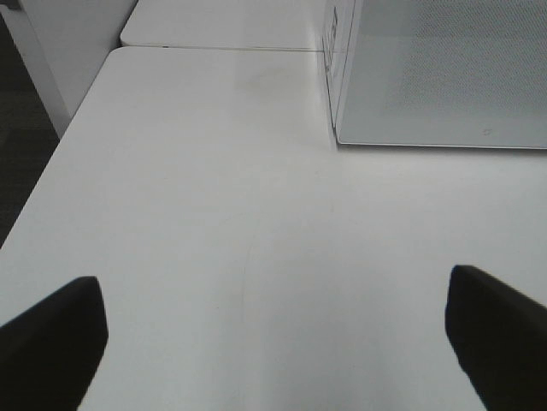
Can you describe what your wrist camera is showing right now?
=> I'm looking down at a mostly bare, pale work surface, with two dark gripper fingers at the lower left and lower right. A grey panel with a fine dotted texture stands at the upper right, and another pale surface continues at the top. A dark area is visible past the left edge of the surface.
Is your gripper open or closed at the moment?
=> It's open.
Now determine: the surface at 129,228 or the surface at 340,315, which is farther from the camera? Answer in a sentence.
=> That's the surface at 129,228.
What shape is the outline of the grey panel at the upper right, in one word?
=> Rectangular
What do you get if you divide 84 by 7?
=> Dividing 84 by 7 gives 12.
